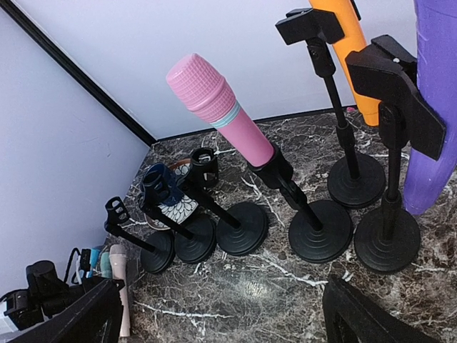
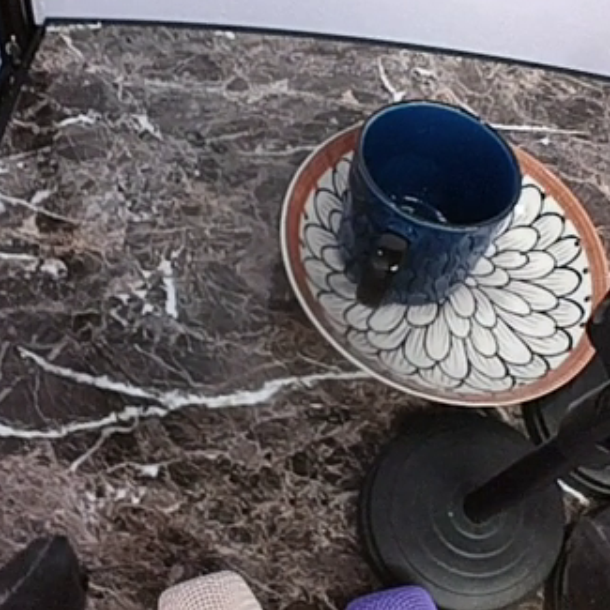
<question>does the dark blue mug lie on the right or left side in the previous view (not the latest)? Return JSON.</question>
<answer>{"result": "left"}</answer>
